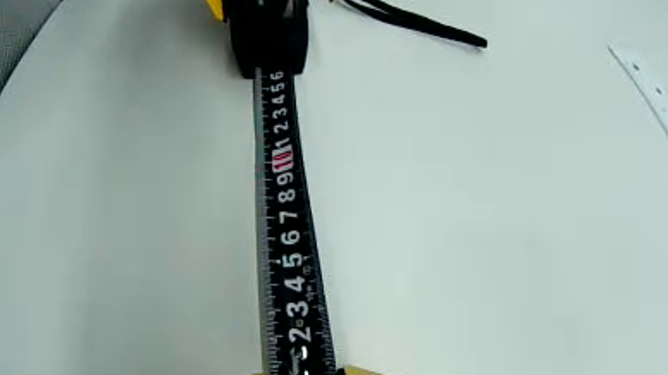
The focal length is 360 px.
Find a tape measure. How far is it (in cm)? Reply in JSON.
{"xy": [300, 363], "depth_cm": 11.6}
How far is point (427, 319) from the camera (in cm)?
14.1
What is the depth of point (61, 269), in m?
0.151
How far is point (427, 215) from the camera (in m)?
0.165
